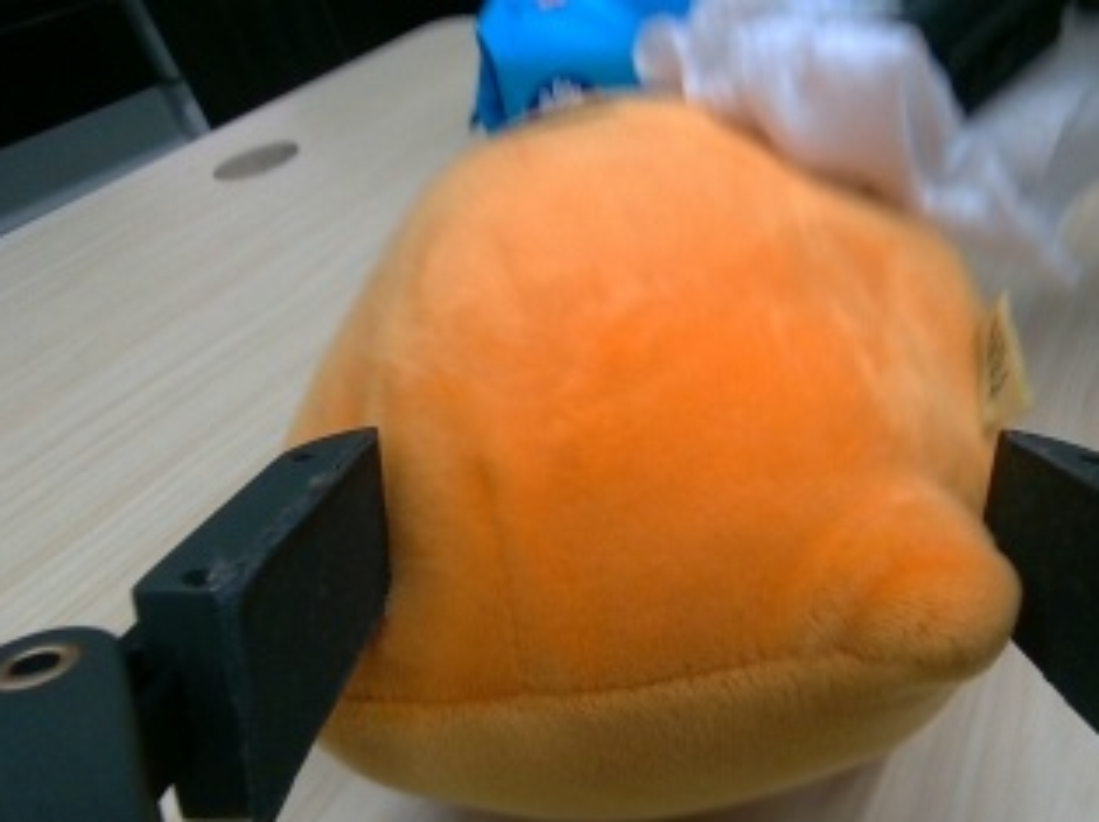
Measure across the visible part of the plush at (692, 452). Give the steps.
Physical size ~ 8.2 cm
Opposite edges: (385, 488), (990, 418)
Size in pixels = sqrt((990 - 385)**2 + (488 - 418)**2) = 609 px
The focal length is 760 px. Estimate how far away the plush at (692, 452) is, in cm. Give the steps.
Distance = focal length * physical size / size in pixels = 760 * 8.2 / 609 = 10.2 cm
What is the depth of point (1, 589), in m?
0.210
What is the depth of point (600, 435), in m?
0.106
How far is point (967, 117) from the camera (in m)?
0.137
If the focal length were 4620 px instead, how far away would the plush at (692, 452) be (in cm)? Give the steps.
Distance = focal length * physical size / size in pixels = 4620 * 8.2 / 609 = 62.2 cm
